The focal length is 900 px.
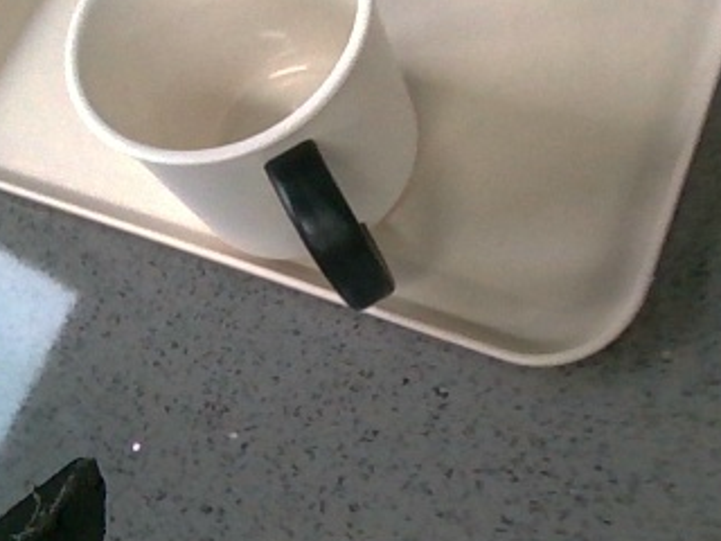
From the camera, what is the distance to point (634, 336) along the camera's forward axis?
0.28 metres

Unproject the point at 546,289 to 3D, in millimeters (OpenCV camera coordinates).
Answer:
(62, 6, 296)

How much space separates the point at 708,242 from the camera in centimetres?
28.8

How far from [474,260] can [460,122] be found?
56 millimetres

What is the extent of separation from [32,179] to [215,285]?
99 mm

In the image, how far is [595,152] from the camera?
310mm

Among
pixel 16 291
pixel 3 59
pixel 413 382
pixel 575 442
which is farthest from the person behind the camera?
pixel 3 59

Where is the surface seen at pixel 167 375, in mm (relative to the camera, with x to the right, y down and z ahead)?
(-68, 37, 322)

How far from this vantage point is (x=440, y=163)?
325 mm

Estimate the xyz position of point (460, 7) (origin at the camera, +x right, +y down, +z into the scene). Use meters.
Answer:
(0.039, -0.102, 0.349)

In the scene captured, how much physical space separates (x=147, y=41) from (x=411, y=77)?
100mm

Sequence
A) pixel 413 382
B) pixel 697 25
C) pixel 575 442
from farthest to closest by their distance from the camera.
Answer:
pixel 697 25
pixel 413 382
pixel 575 442

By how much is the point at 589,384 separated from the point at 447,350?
4.8cm

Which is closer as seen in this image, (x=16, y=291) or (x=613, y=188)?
(x=613, y=188)

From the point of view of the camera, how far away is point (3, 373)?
34.2 cm

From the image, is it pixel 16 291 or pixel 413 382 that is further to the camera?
pixel 16 291

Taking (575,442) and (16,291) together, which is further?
(16,291)

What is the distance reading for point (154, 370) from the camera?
325mm

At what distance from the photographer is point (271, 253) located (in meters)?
0.31

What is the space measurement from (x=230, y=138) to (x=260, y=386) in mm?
100

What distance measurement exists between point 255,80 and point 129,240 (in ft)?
0.26

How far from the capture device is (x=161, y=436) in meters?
0.31

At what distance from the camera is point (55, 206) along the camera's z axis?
36.6 cm
